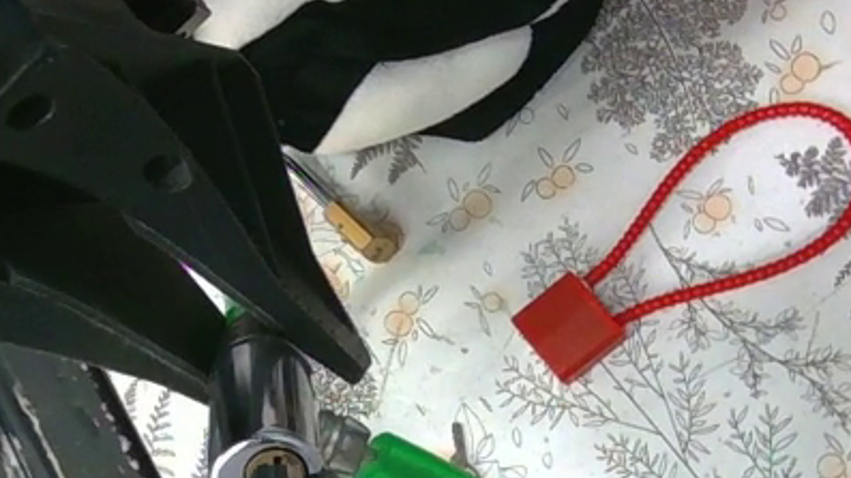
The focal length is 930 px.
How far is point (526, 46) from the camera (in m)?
0.357
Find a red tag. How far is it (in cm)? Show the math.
Pixel: (564, 322)
Edge pixels: (542, 294), (598, 361)
Size in pixels = √((598 - 542)² + (361 - 294)²) = 87 px
Physical size ≈ 3.4 cm
Distance from the camera = focal length · physical size / size in pixels = 930 · 3.4 / 87 = 36.3 cm
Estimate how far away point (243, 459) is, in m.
0.164
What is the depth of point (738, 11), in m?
0.357
